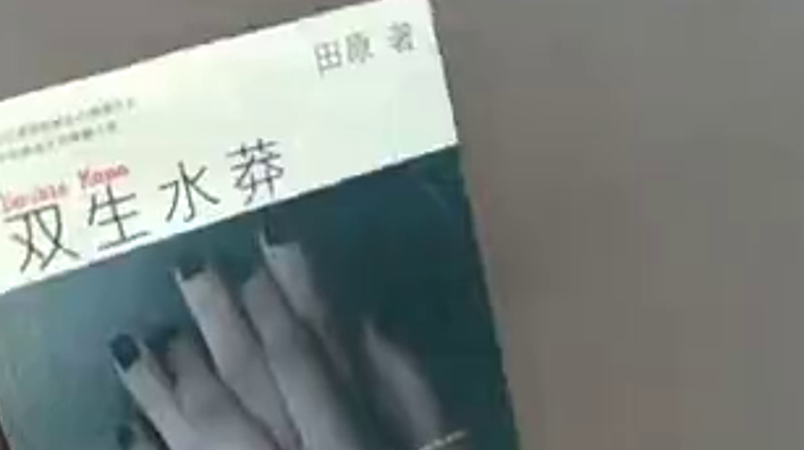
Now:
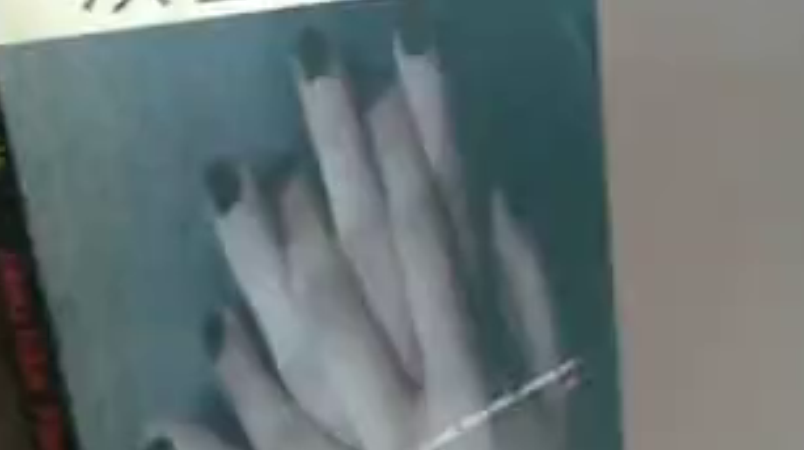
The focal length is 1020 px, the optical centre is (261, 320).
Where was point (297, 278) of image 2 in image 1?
[185, 399]
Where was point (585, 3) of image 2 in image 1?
[445, 172]
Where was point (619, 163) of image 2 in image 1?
[522, 271]
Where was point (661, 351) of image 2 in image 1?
[583, 411]
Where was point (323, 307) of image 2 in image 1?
[210, 416]
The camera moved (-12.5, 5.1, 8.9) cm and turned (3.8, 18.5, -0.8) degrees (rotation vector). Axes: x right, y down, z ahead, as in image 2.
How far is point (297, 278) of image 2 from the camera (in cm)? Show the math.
Same point in image 1: (185, 399)
Lens distortion: small
With the camera's turn undone = (185, 399) rotated by (-3.8, -18.5, 0.8) degrees = (-171, 474)
Disparity in x = -171 - 297 = -468 px
Pixels from centre = -171 - 261 = -432 px
Depth = (focal length * move right - pixels from centre * move ahead) / disparity = (1020 * (-12.5) - (-432) * 8.9) / (-468) = (-12750 - (-3844.8)) / (-468) = -8905.2 / (-468) = 19.0 cm
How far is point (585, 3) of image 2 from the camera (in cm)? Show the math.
Same point in image 1: (445, 172)
Lens distortion: small
With the camera's turn undone = (445, 172) rotated by (-3.8, -18.5, 0.8) degrees = (114, 242)
Disparity in x = 114 - 585 = -471 px
Pixels from centre = 114 - 261 = -147 px
Depth = (focal length * move right - pixels from centre * move ahead) / disparity = (1020 * (-12.5) - (-147) * 8.9) / (-471) = (-12750 - (-1308.3)) / (-471) = -11441.7 / (-471) = 24.3 cm
